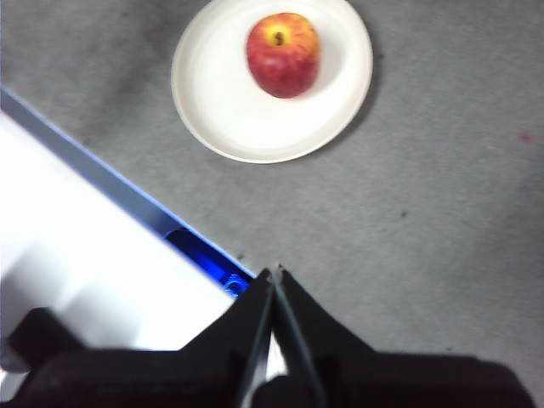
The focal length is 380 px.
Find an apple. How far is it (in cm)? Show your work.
Position in the image: (282, 47)
Edges: (246, 55), (320, 55)
Apparent span = 320 - 246 = 74 px
True span ~ 6.6 cm
Depth = focal length * true span / apparent span = 380 * 6.6 / 74 = 33.9 cm
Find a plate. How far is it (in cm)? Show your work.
Position in the image: (248, 125)
Edges: (172, 81), (369, 81)
Apparent span = 369 - 172 = 197 px
True span ~ 20.0 cm
Depth = focal length * true span / apparent span = 380 * 20.0 / 197 = 38.6 cm
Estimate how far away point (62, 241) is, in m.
0.406
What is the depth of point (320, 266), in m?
0.369
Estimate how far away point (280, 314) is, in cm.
10.8
